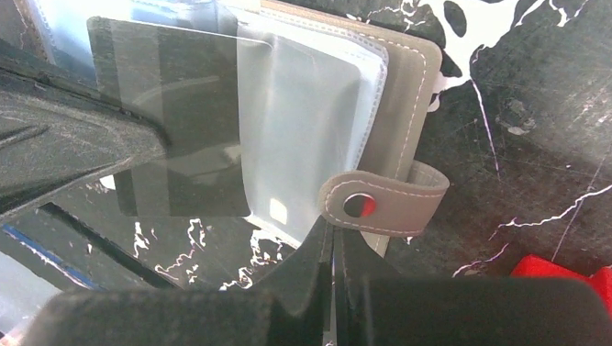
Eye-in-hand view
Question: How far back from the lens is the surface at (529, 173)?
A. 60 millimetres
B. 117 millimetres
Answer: B

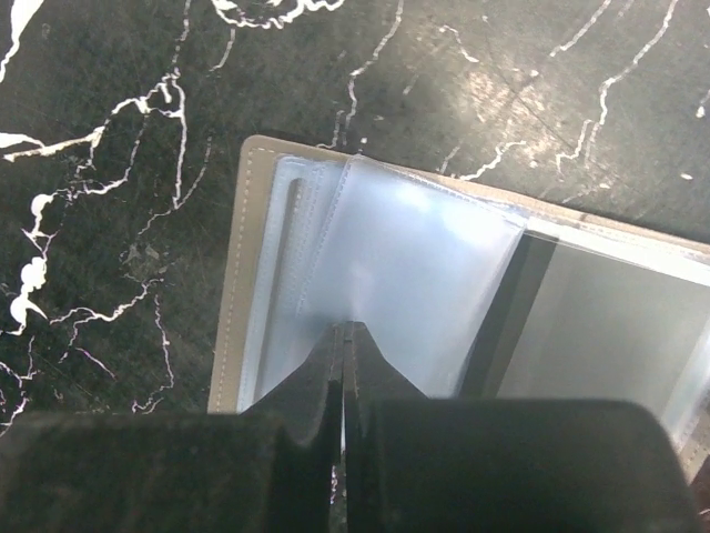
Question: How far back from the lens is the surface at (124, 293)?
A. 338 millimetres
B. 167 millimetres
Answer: B

